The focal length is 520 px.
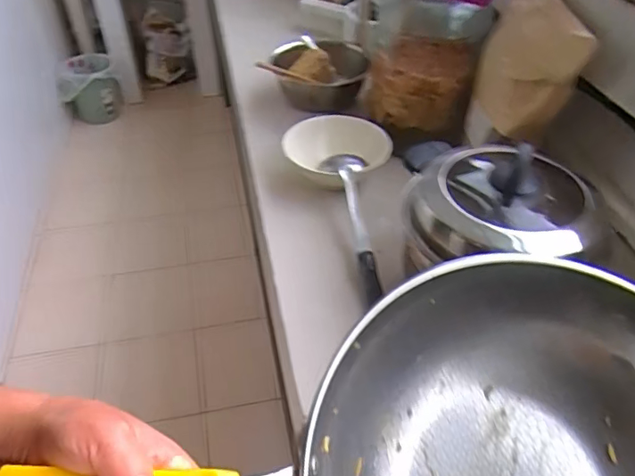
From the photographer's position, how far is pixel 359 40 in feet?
3.95

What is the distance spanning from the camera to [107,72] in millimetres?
2359

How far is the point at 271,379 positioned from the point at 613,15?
51.17 inches

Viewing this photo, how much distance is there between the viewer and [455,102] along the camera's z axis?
3.057ft

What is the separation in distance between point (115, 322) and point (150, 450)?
5.242 ft

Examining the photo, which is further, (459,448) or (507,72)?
(507,72)

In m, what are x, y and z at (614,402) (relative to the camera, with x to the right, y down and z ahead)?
(0.238, 0.132, 0.426)

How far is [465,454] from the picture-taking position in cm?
42.0

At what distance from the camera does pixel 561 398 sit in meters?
0.44

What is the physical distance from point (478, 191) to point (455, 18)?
16.42 inches

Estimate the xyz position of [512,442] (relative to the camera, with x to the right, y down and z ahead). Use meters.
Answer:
(0.158, 0.166, 0.427)

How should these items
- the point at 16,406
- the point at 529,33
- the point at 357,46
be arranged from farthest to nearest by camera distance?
1. the point at 357,46
2. the point at 529,33
3. the point at 16,406

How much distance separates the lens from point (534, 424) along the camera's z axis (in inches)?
17.13

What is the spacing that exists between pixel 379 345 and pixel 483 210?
33.7cm

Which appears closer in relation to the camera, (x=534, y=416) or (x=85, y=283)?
(x=534, y=416)

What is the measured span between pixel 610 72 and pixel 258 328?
119.6 cm

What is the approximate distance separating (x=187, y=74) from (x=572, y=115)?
2272 mm

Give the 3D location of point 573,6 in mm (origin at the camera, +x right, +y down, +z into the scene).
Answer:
(369, -334, 761)

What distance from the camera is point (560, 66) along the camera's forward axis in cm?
74.6

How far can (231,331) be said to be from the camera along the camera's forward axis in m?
1.62

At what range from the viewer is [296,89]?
114.9cm

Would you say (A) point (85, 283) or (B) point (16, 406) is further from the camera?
(A) point (85, 283)

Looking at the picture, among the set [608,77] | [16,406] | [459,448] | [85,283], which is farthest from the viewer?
[85,283]
